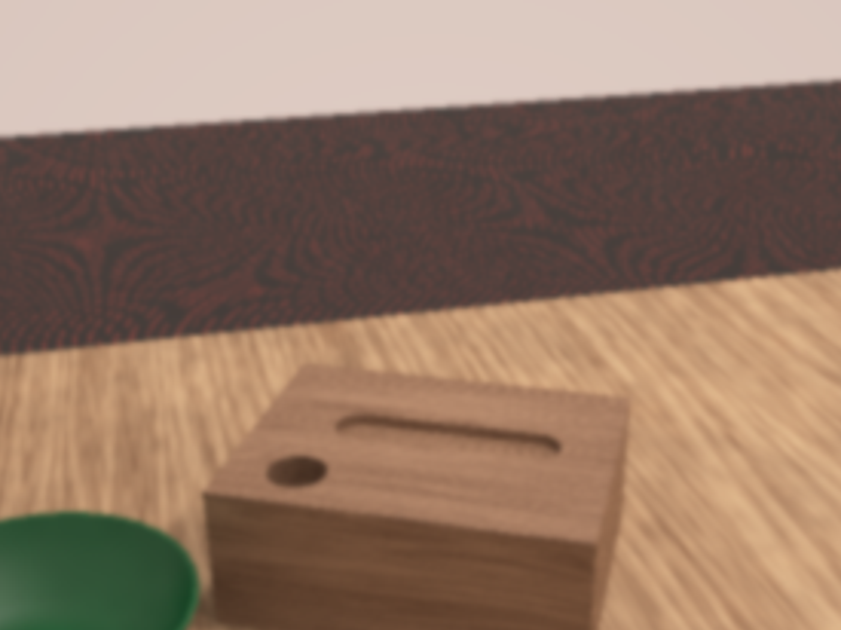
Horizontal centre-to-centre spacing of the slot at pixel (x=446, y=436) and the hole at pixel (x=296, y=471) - 7.8 centimeters
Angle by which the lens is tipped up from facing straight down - 66 degrees
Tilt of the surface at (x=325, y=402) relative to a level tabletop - 0 degrees
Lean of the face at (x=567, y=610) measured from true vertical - 0 degrees
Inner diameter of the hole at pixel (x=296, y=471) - 3.0 centimeters
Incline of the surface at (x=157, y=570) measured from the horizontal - 57 degrees
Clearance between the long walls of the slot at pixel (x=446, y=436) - 2.7 centimeters
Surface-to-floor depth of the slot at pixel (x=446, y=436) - 0.7 centimeters
